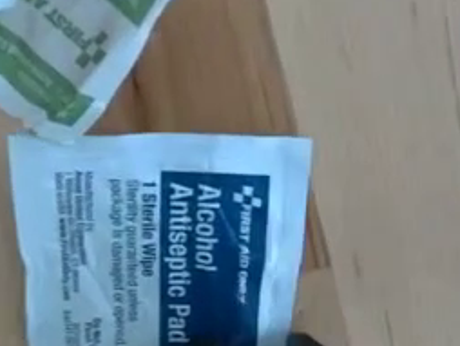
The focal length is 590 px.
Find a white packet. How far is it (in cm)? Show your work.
Position in the image: (160, 212)
Endpoints: (26, 269), (297, 273)
Size in the image = √((297 − 26)² + (273 − 269)²) = 271 px
Real size ≈ 4.0 cm
Depth = focal length × real size / size in the image = 590 × 4.0 / 271 = 8.7 cm
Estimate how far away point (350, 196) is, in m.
0.080
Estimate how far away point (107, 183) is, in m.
0.079
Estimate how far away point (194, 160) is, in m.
0.078
